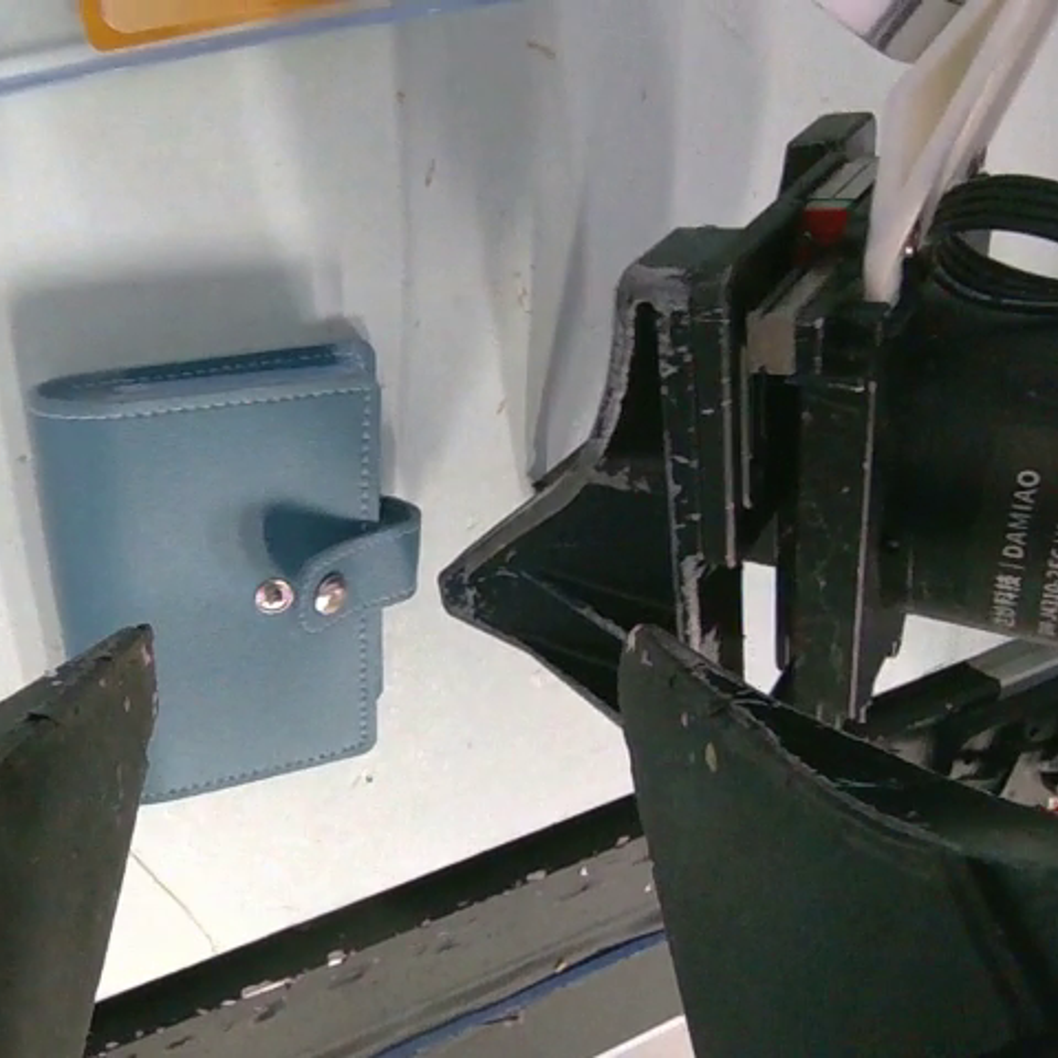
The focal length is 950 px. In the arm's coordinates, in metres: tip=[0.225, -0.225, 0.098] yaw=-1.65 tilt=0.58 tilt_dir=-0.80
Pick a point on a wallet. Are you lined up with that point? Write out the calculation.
Wallet: pixel (228, 538)
Spot straight below the gripper: (252, 483)
Error right in the picture ≈ -0.007 m
Error up in the picture ≈ -0.014 m
Picture right, in the arm's axes = (cos(yaw), sin(yaw)) = (cos(-1.65), sin(-1.65)) = (-0.079, -0.997)
Picture up, in the arm's axes = (-sin(yaw), cos(yaw)) = (0.997, -0.079)
Move = error right × picture right + error up × picture up = -0.007 × (-0.079, -0.997) + (-0.014) × (0.997, -0.079) = (-0.013, 0.008) m
Goal = tip + move = (0.225, -0.225) + (-0.013, 0.008) = (0.212, -0.217) m
Distance to move = √((-0.013)² + 0.008²) = 0.015 m
Lined up (within 0.02 m)? 0.015 < 0.02, so yes
